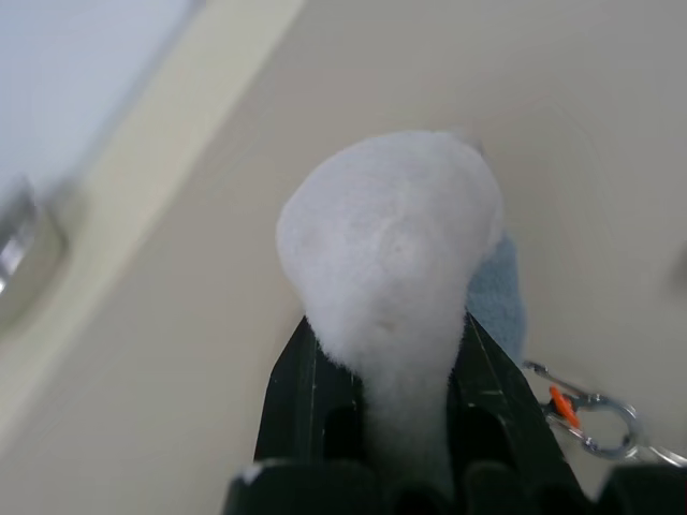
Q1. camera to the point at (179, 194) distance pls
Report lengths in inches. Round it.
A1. About 13 in.

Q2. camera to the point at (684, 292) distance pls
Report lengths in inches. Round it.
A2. About 5 in.

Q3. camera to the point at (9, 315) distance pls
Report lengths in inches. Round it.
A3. About 16 in.

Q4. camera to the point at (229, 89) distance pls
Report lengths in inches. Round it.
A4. About 15 in.

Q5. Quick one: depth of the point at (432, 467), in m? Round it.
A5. The depth is 0.06 m.

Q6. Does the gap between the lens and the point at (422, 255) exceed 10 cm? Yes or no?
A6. no

